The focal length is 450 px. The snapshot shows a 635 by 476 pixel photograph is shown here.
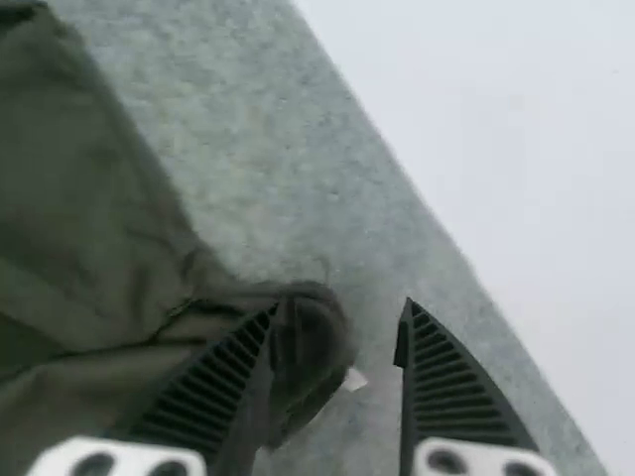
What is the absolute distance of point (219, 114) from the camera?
9.34 inches

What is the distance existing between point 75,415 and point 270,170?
147 millimetres

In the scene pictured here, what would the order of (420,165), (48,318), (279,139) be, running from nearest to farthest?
1. (48,318)
2. (279,139)
3. (420,165)

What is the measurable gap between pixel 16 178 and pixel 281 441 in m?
0.171

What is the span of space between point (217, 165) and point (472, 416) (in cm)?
18.3

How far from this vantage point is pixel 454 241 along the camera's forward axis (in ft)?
1.064

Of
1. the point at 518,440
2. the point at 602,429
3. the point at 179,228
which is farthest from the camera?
the point at 602,429

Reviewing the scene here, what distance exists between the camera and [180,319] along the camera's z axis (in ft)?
0.692

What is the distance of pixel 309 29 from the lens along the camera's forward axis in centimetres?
27.8

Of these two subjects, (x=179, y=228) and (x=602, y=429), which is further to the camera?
(x=602, y=429)

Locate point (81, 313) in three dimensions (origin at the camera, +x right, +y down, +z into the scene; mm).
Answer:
(-104, 32, 190)

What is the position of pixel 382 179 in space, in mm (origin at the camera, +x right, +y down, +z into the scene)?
(37, -39, 294)

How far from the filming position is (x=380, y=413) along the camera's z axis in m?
0.266

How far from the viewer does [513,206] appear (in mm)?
297

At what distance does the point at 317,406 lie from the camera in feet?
0.776

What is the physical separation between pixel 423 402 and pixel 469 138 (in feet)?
0.748

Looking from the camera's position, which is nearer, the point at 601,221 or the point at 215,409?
the point at 215,409

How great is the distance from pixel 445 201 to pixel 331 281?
11.0 cm

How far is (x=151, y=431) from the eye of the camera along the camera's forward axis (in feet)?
0.266

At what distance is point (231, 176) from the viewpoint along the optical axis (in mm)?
236

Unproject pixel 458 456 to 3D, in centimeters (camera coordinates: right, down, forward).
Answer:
(2.2, 3.6, 7.4)

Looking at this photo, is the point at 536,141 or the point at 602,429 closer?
the point at 536,141

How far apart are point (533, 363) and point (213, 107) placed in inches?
11.94
